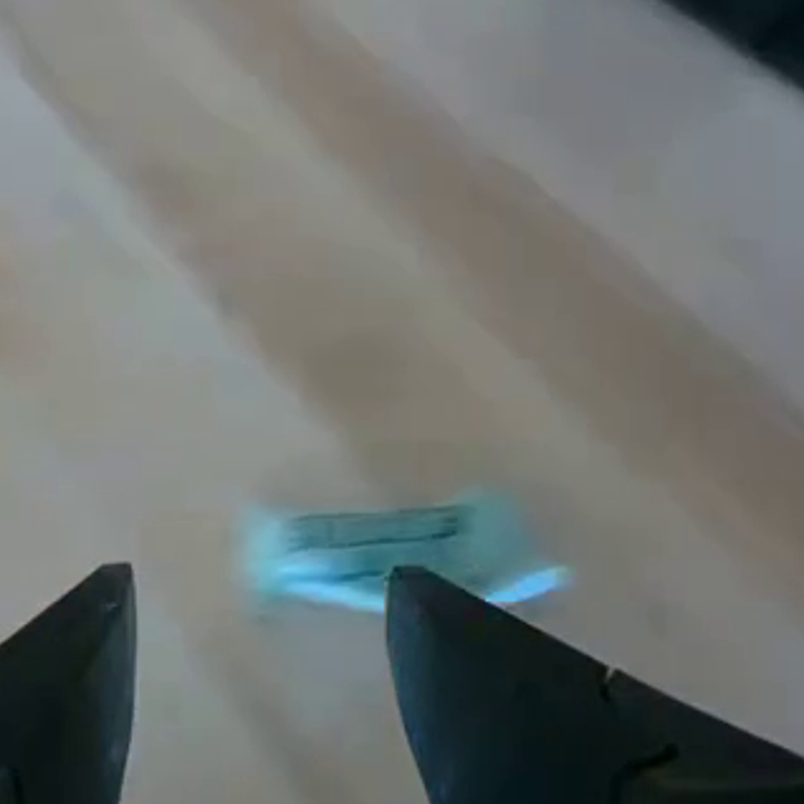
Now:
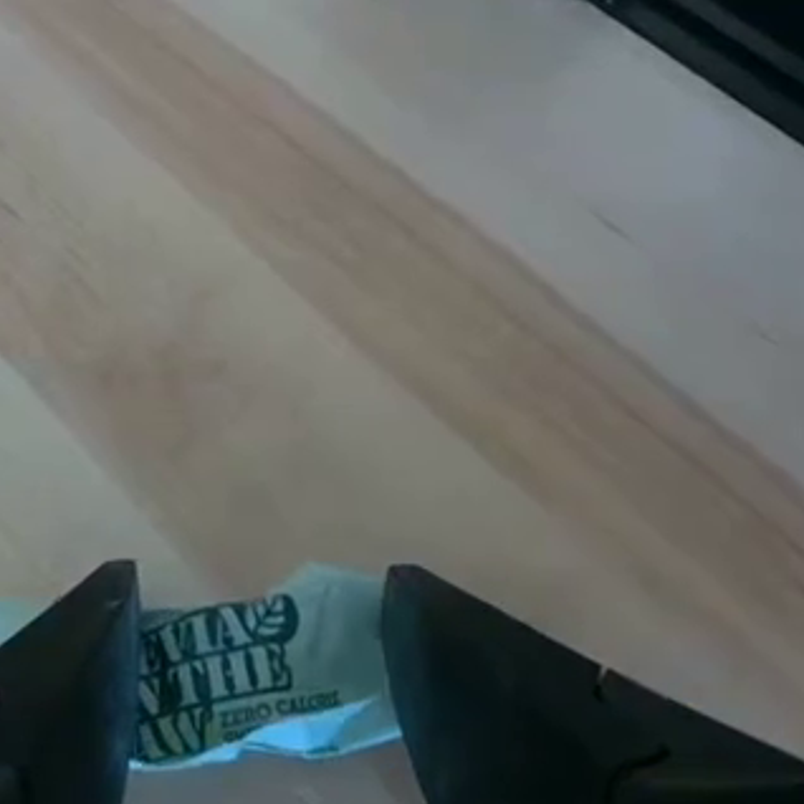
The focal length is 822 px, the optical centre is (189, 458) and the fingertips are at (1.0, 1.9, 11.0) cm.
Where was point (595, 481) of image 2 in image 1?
[691, 454]
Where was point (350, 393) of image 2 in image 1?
[496, 377]
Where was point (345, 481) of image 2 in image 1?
[487, 440]
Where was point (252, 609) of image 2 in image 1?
[423, 515]
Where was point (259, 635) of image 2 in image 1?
[421, 535]
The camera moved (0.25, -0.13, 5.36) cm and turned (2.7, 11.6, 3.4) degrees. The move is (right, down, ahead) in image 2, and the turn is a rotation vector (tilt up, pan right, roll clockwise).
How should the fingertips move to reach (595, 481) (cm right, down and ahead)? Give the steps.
Match in image 1: (691, 454)
Lens distortion: small
Corrected for the turn = (691, 454) rotated by (-2.7, -11.6, -3.4) degrees = (485, 469)
Disparity in x = 485 - 595 = -110 px
Pixels from centre = 485 - 189 = 296 px
Depth = (focal length * move right - pixels from centre * move ahead) / disparity = (822 * 0.25 - 296 * 5.36) / (-110) = (205.5 - 1586.56) / (-110) = -1381.06 / (-110) = 12.6 cm
Right of the camera = (x - centre x) * depth / focal length = (595 - 189) * 12.6 / 822 = 6.2 cm
Down from the camera = (y - centre y) * depth / focal length = (481 - 458) * 12.6 / 822 = 0.4 cm
Offset = (right, down, depth) - fingertips = (6.2, 0.4, 12.6) - (1.0, 1.9, 11.0) = (5.2, -1.5, 1.6) cm
Is that point where the fingertips would close? no
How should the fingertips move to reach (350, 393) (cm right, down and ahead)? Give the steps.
Match in image 1: (496, 377)
Lens distortion: small
Corrected for the turn = (496, 377) rotated by (-2.7, -11.6, -3.4) degrees = (313, 407)
Disparity in x = 313 - 350 = -37 px
Pixels from centre = 313 - 189 = 124 px
Depth = (focal length * move right - pixels from centre * move ahead) / disparity = (822 * 0.25 - 124 * 5.36) / (-37) = (205.5 - 664.64) / (-37) = -459.14 / (-37) = 12.4 cm
Right of the camera = (x - centre x) * depth / focal length = (350 - 189) * 12.4 / 822 = 2.4 cm
Down from the camera = (y - centre y) * depth / focal length = (393 - 458) * 12.4 / 822 = -1.0 cm
Offset = (right, down, depth) - fingertips = (2.4, -1.0, 12.4) - (1.0, 1.9, 11.0) = (1.4, -2.9, 1.4) cm
Is that point where the fingertips would close? no
